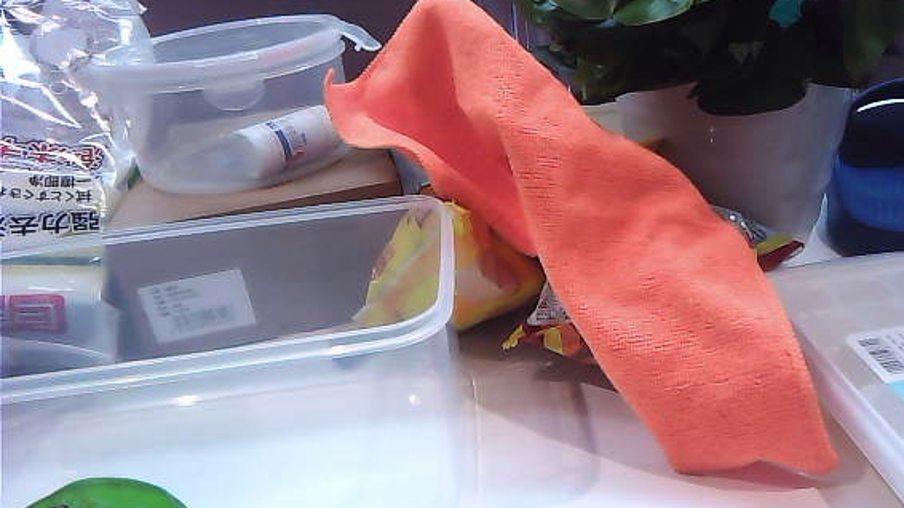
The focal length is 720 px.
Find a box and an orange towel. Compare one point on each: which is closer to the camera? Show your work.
Box: at (304, 425), depth ~ 28.9 cm
Orange towel: at (665, 293), depth ~ 32.4 cm
Comparison: 28.9 < 32.4
Closer: box
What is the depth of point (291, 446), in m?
0.292
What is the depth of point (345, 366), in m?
0.280
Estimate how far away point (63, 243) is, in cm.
41.5
